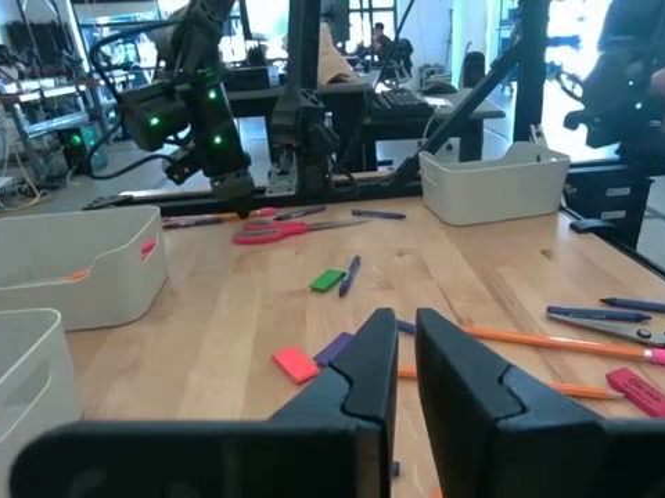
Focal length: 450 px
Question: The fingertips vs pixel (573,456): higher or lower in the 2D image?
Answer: higher

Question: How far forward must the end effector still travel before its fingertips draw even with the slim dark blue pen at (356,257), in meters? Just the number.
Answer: 0.416

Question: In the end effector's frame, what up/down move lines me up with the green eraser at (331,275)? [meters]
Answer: 0.141 down

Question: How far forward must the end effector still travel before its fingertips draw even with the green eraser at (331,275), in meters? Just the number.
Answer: 0.369

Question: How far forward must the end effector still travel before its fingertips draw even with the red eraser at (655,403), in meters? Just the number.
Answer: 0.156

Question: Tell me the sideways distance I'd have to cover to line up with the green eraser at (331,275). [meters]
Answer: 0.049 to the left

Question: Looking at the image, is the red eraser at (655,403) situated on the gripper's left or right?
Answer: right

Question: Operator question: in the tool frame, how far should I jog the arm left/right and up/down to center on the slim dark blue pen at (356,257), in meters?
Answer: 0.022 to the left / 0.137 down

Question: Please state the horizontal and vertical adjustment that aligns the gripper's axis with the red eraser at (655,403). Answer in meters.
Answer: 0.189 to the right / 0.146 down

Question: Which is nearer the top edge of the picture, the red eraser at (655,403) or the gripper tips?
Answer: the gripper tips

